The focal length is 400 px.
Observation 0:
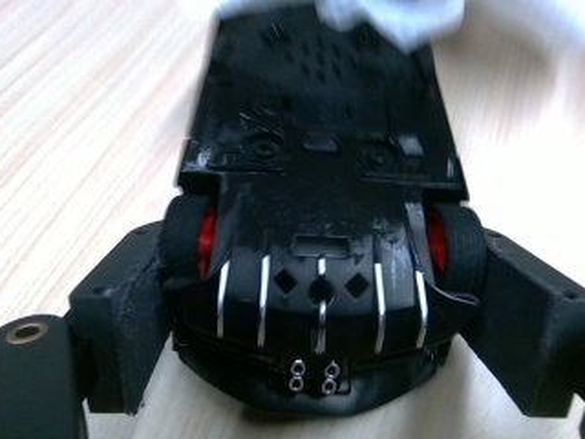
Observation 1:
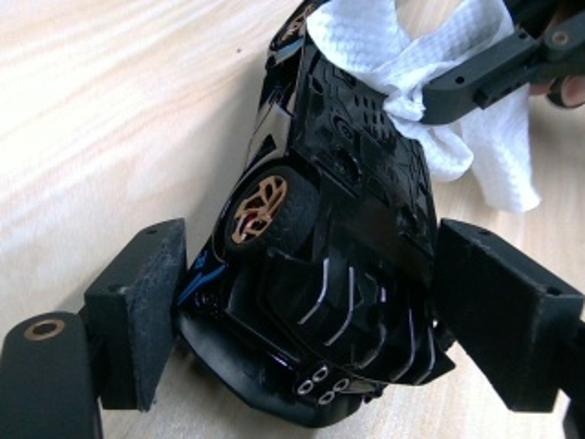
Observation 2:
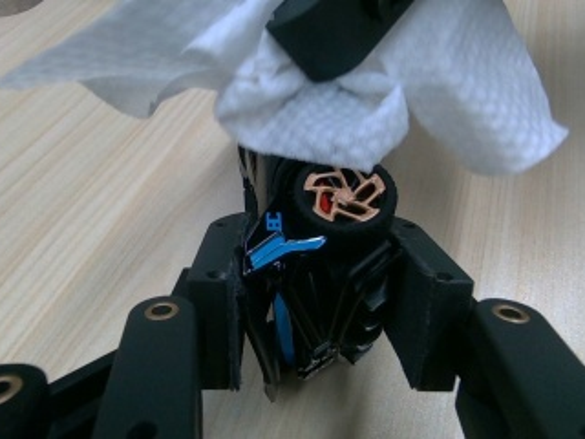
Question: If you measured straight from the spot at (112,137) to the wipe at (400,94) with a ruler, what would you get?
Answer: ~16.0 centimeters

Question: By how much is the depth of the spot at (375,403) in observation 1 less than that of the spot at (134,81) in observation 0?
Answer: 4.4 centimeters

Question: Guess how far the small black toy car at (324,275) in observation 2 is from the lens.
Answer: ~8.2 centimeters

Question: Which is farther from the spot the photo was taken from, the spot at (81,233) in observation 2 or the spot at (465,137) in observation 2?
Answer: the spot at (81,233) in observation 2

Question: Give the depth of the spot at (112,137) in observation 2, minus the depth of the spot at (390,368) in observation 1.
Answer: 12.0 centimeters

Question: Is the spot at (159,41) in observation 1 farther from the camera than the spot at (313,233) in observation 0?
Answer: yes

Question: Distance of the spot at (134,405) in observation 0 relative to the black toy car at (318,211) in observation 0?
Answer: ~4.7 centimeters

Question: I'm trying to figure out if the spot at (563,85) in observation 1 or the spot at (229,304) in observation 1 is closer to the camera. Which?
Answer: the spot at (229,304) in observation 1

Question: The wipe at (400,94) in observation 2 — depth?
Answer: ~9.1 centimeters

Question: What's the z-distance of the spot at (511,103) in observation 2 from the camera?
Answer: ~9.6 centimeters

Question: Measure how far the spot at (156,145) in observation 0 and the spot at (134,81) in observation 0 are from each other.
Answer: ~3.9 centimeters

